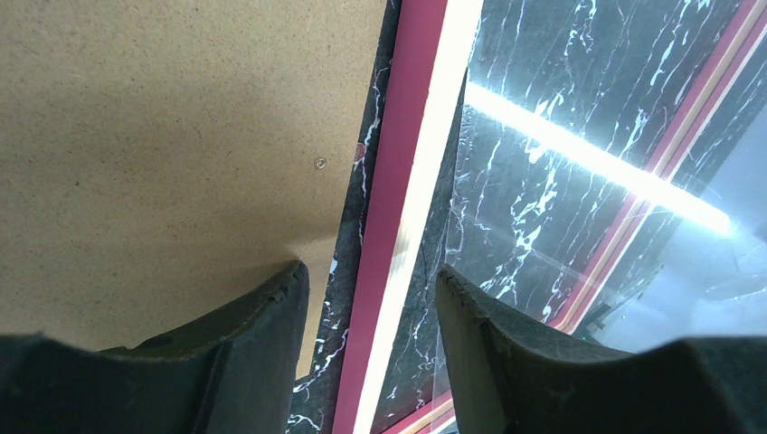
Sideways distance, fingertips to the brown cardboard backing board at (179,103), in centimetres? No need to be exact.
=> Around 5 cm to the left.
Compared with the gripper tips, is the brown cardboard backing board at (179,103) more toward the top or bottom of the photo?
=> The brown cardboard backing board at (179,103) is closer to the top edge than the gripper tips.
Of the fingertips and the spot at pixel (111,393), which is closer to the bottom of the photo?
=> The spot at pixel (111,393) is nearer the bottom of the photo than the fingertips.
